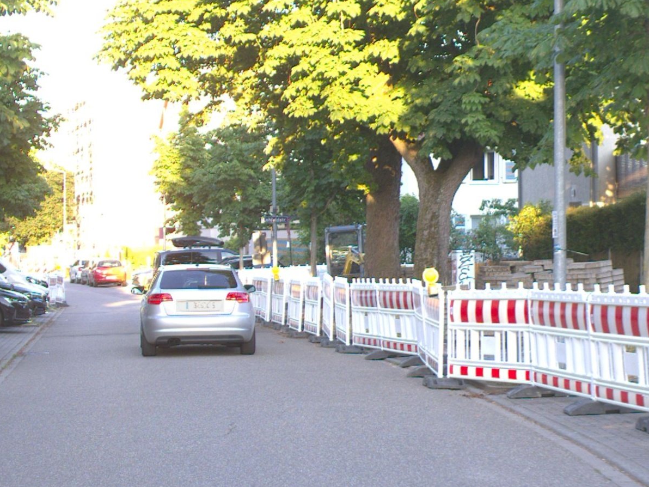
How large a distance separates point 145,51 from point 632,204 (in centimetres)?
1115

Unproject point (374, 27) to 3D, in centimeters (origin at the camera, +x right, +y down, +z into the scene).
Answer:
(92, -397, 3461)

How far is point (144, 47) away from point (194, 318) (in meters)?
11.1

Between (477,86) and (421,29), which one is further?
(421,29)

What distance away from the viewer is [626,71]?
2113 cm

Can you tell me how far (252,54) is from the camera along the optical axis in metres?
40.9

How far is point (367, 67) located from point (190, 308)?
28.4ft

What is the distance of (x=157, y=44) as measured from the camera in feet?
118

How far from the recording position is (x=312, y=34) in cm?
3549

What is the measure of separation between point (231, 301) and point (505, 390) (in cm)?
870

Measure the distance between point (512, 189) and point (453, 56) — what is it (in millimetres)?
37819

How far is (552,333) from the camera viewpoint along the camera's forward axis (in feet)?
61.6

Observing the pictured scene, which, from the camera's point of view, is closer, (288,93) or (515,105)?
(515,105)

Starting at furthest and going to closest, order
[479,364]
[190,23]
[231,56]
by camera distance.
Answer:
[231,56] → [190,23] → [479,364]

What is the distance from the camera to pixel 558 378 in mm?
18700

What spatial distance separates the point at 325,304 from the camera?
35.7 m

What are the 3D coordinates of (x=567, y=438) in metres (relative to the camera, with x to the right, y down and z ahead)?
(1.91, 1.53, 14.63)

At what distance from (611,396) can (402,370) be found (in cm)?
681

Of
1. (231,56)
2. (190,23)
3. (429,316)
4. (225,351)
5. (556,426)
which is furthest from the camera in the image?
(231,56)

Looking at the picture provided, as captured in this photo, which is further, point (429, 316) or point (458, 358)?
point (429, 316)

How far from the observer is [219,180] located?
73993mm

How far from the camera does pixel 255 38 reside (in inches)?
1597

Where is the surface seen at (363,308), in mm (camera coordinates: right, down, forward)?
(623, 1032, 29848)
